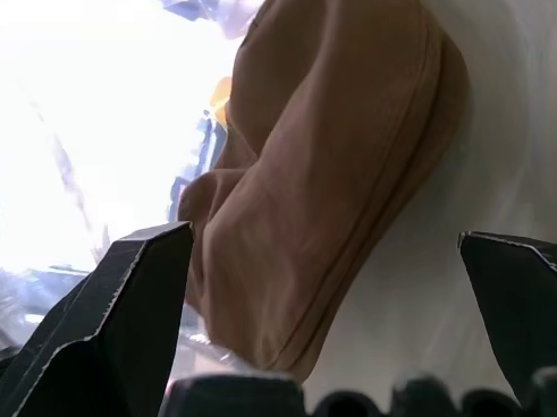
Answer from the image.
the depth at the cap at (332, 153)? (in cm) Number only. 10.9
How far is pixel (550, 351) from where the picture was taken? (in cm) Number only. 7.0
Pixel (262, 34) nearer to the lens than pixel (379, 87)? nope
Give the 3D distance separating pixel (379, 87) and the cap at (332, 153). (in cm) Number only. 1.9
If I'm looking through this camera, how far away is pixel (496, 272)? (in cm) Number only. 8.7
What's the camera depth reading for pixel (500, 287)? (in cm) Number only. 8.6
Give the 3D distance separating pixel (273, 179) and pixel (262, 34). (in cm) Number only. 6.1
